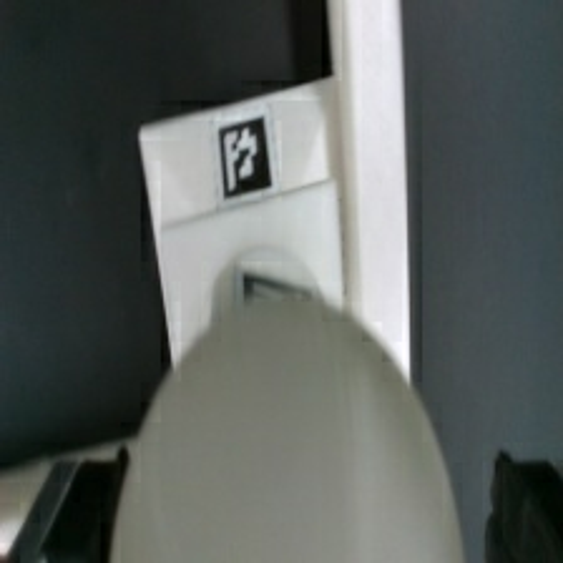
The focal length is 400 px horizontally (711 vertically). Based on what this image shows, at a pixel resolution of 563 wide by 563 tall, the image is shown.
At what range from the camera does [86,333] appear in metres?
0.19

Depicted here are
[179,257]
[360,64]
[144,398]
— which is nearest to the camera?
[179,257]

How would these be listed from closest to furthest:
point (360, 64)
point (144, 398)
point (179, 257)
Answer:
point (179, 257) < point (360, 64) < point (144, 398)

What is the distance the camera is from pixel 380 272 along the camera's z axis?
16.6 cm

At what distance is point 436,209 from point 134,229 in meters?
0.14

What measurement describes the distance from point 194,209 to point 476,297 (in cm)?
14.4

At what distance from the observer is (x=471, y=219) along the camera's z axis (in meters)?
0.20

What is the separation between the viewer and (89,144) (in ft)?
0.57

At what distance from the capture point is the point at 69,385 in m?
0.19

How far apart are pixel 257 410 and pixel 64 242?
14.1 cm

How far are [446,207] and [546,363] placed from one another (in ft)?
0.26

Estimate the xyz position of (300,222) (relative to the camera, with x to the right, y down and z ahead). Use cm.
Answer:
(0.5, -1.0, 12.5)

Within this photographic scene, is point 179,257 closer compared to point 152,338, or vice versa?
point 179,257

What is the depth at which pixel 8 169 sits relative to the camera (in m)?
0.17

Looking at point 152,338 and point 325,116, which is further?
point 152,338

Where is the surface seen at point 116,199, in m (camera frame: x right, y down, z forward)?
(-0.076, -0.020, 0.180)

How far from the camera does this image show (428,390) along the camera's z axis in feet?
0.70

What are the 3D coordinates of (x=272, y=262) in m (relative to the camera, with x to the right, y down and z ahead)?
(-0.004, -0.003, 0.126)

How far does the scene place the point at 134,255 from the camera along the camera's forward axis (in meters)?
0.18

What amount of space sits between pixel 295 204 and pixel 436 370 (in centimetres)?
12.2

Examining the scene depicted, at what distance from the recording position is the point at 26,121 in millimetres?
171

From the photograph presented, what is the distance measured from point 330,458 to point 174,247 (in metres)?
0.07

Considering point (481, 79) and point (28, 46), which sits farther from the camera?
point (481, 79)
